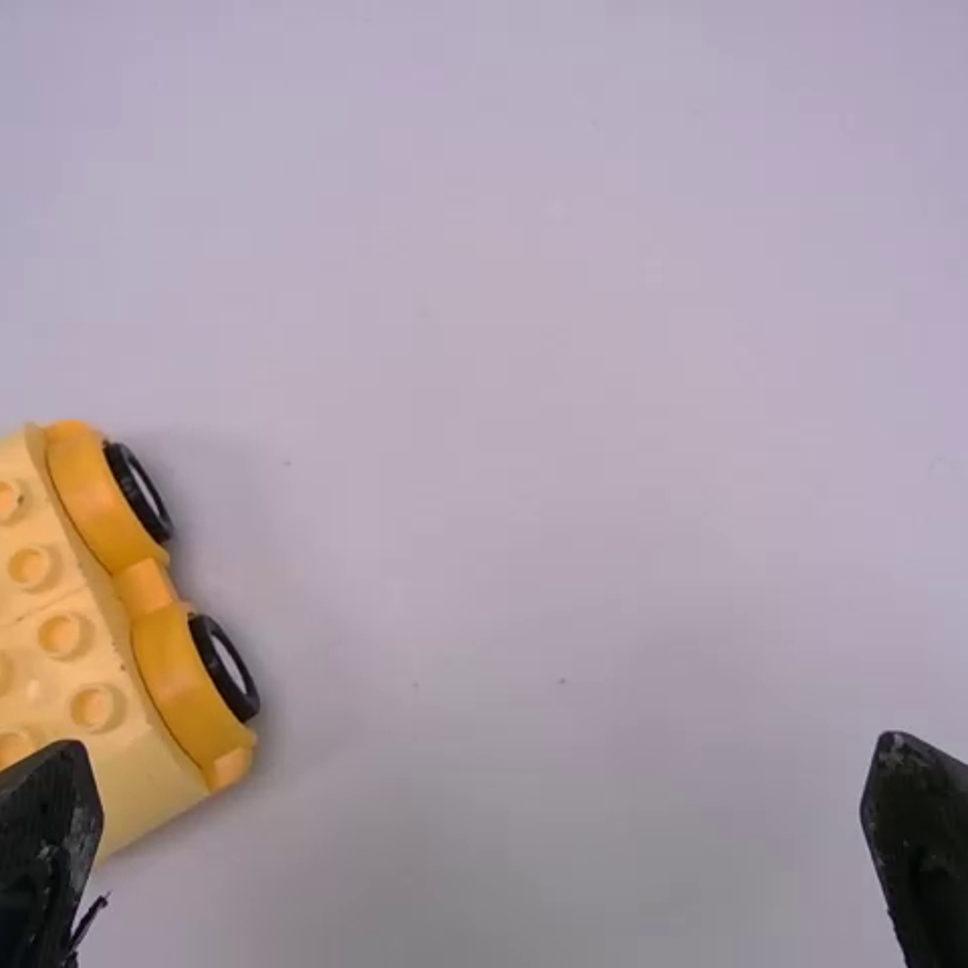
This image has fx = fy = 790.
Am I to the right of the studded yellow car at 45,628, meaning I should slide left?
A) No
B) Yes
B)

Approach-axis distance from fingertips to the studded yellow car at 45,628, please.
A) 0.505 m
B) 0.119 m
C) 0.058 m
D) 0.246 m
C)

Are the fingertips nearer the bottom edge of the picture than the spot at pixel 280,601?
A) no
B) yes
B)

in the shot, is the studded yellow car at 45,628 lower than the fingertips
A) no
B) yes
A)

